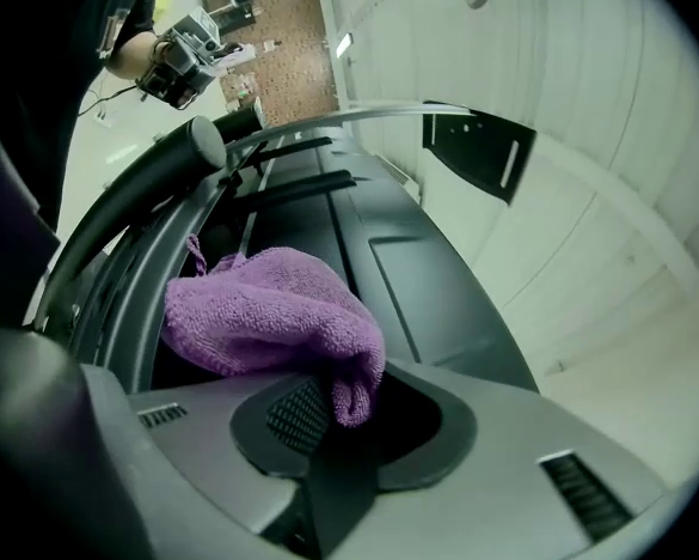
Distance, the cloth at column 274, row 318 to pixel column 397, row 152?
Answer: ~307.9 centimeters.
Which one's nearer, the cloth at column 274, row 318 or pixel column 510, row 294?
Answer: The cloth at column 274, row 318.
At what distance from the camera does pixel column 224, row 317 appear?
Answer: ~7.7 centimeters.
How much extra depth does pixel column 470, row 154 have over pixel column 376, row 271?
Answer: ~4.3 centimeters.
Please identify which of pixel column 397, row 152 and pixel column 295, row 125 is nearest the camera.
Answer: Pixel column 295, row 125.
How much distance lies between pixel column 376, row 271 and pixel column 295, row 125, point to point?
Answer: ~19.1 centimeters.
Checking: how far is pixel column 464, row 226 from my camera right now?
Answer: ~156.5 centimeters.
